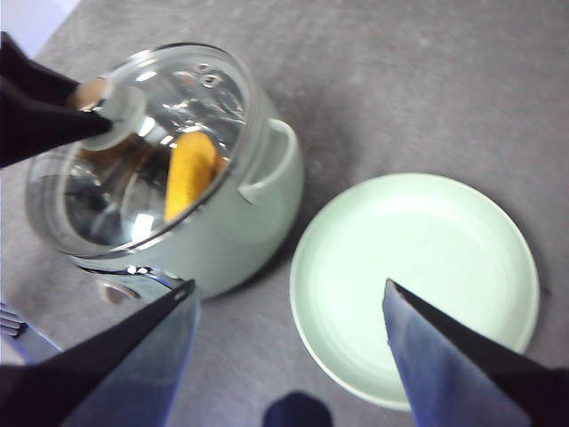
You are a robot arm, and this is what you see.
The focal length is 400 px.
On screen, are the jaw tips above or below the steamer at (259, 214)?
below
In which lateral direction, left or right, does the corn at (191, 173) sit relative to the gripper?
left
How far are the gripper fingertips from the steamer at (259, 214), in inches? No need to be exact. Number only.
9
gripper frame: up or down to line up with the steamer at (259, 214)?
down
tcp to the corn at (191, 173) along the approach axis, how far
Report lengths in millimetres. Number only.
281
